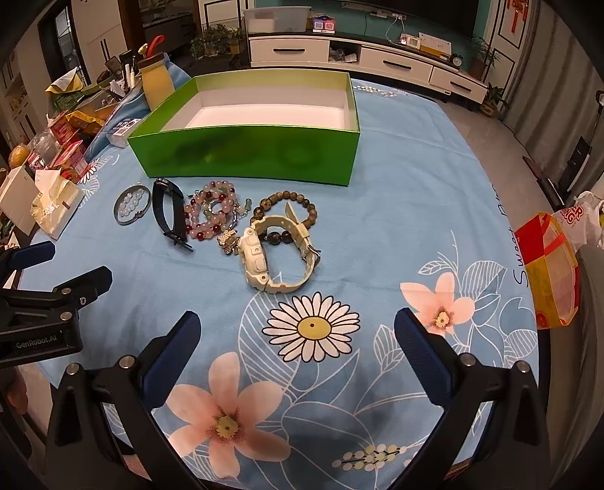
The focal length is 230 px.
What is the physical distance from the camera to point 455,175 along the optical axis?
0.28 meters

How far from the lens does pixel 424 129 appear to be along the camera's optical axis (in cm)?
34.5

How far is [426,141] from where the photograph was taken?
321 millimetres

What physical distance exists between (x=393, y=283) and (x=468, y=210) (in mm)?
169

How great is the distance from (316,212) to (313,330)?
4.51 inches

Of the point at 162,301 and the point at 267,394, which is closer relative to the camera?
the point at 267,394

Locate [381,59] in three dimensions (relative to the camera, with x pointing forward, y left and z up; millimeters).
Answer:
(1271, -631, 1422)

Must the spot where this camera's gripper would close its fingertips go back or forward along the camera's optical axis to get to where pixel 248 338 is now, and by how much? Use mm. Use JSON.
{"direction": "forward", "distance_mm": 43}

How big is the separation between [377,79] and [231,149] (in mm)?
1898

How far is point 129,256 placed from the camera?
0.685 feet

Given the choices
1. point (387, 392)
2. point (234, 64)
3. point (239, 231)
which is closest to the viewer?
point (387, 392)

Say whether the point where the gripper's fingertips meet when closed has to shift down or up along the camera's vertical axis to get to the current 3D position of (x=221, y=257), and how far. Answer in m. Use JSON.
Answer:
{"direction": "up", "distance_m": 0.025}

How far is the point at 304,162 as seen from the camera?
0.23m

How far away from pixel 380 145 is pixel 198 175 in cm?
25.6

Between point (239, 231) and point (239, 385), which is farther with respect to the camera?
point (239, 231)

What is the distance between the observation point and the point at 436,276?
7.90 inches

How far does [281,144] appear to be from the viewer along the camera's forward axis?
0.711 ft

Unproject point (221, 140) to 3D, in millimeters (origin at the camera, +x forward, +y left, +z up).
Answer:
(215, 80, 109)

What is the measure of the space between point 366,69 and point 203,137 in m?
1.83

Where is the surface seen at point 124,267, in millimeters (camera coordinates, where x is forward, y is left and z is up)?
(202, 192, -24)

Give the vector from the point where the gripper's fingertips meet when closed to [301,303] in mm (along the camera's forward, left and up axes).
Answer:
(58, -1, -12)

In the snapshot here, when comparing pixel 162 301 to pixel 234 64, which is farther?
pixel 234 64

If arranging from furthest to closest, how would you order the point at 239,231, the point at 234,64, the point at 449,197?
the point at 234,64 → the point at 449,197 → the point at 239,231

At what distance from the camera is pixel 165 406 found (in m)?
0.14

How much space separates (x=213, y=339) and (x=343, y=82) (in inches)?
15.75

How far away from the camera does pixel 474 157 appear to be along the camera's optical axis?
0.31 metres

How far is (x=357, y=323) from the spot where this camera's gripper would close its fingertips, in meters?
0.07
